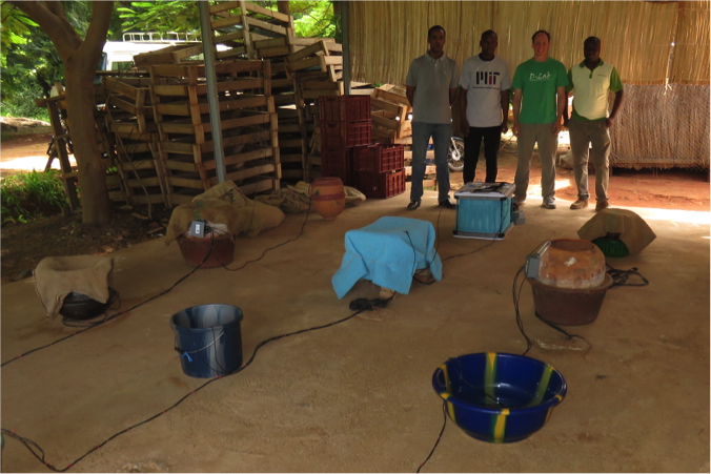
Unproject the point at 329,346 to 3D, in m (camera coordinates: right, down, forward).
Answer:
(-0.17, 0.72, 3.79)

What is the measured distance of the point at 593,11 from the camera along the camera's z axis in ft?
23.9

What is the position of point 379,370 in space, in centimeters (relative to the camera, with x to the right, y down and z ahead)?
(14, 81, 346)

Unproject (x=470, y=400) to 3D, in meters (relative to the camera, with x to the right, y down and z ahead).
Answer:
(0.60, 0.85, 2.96)

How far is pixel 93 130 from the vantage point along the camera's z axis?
6.59 metres

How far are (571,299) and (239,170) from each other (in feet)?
17.0

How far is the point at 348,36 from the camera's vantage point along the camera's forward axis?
28.8ft

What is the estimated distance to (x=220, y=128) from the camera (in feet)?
22.8

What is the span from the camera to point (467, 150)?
7246 millimetres

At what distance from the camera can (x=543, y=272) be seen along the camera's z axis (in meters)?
3.82

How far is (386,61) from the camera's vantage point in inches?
338

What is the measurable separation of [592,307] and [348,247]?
5.92 ft

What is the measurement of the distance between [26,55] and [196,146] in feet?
44.6

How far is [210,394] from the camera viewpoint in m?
3.23

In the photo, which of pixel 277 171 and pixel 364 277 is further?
pixel 277 171

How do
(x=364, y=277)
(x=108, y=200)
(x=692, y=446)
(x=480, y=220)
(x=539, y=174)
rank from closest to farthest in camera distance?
(x=692, y=446) → (x=364, y=277) → (x=480, y=220) → (x=108, y=200) → (x=539, y=174)

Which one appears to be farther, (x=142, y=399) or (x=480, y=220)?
(x=480, y=220)

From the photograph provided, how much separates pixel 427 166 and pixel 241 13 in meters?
4.08

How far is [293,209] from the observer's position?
7367 mm

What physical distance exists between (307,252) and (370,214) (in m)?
1.67

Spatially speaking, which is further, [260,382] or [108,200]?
[108,200]

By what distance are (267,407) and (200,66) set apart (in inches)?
213

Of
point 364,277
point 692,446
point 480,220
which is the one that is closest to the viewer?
point 692,446
